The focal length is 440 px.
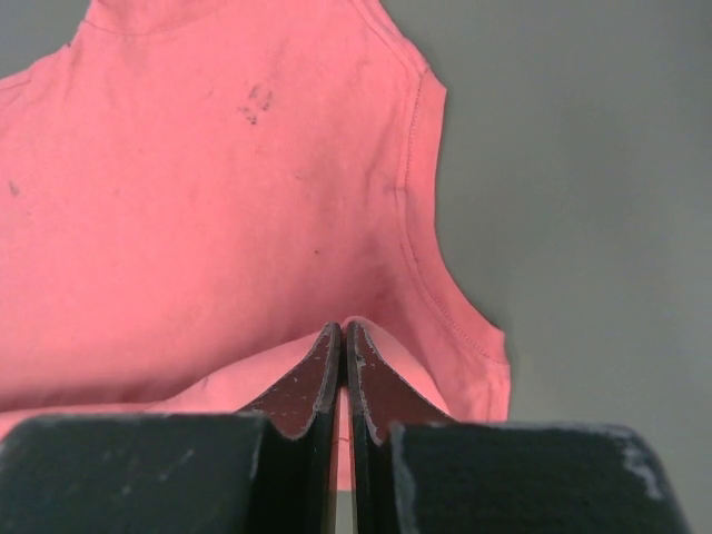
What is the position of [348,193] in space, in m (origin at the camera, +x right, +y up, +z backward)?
(-0.005, 0.054, -0.302)

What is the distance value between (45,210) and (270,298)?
0.23 m

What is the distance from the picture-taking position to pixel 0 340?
0.39 meters

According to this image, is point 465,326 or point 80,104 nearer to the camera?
point 465,326

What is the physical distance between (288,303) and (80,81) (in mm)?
262

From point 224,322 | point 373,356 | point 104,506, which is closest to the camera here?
point 104,506

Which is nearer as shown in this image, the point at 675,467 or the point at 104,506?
the point at 104,506

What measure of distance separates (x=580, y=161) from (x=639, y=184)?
36mm

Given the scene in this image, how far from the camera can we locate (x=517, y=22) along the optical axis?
278 mm

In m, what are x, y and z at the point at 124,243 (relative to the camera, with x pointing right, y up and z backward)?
(-0.190, 0.023, -0.356)

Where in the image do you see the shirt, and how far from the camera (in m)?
(223, 211), 0.332 m

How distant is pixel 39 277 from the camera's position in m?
0.38

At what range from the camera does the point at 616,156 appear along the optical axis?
0.26 metres

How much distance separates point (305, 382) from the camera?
9.3 centimetres

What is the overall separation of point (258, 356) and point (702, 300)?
0.28m

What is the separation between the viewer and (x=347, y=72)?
300 millimetres

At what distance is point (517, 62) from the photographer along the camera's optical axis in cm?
27.8

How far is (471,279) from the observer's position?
285mm
